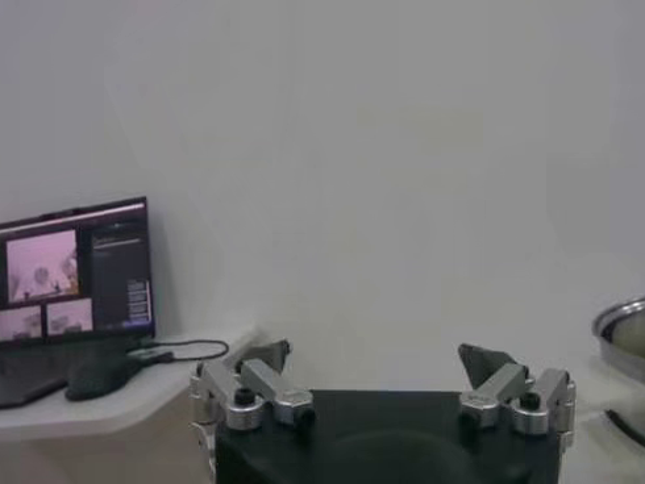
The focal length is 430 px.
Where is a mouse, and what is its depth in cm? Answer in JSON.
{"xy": [98, 376], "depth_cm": 51.8}
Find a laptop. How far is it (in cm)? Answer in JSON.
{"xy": [69, 270], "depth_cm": 81.5}
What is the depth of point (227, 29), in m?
0.78
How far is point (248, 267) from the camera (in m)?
0.79
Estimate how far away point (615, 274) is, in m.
0.67
